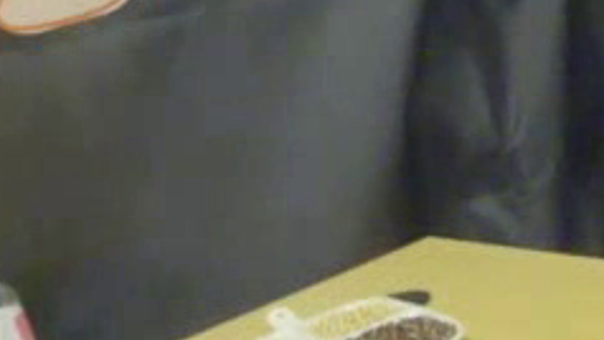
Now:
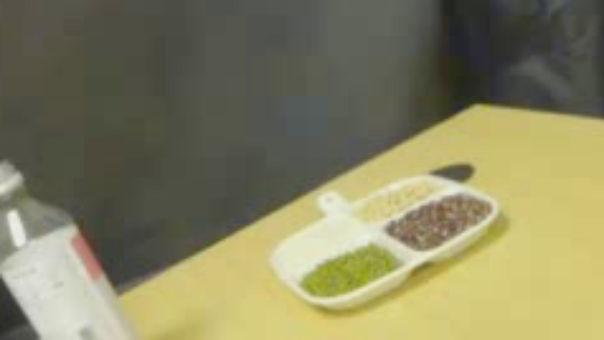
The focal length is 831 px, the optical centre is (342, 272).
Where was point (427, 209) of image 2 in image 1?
[386, 328]
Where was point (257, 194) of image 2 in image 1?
[203, 305]
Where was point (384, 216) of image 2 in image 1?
[340, 334]
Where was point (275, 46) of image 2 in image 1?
[231, 153]
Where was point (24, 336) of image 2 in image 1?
out of view
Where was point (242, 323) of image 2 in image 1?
out of view
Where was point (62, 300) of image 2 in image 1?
out of view
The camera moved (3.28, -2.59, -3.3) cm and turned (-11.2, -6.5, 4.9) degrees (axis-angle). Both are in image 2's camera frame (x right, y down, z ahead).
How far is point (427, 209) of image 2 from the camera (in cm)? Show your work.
Match in image 1: (386, 328)
Lens distortion: too large to triangulate
Estimated depth ≈ 66.7 cm
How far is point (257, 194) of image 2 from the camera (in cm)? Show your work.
Match in image 1: (203, 305)
Lens distortion: too large to triangulate
Estimated depth ≈ 91.4 cm
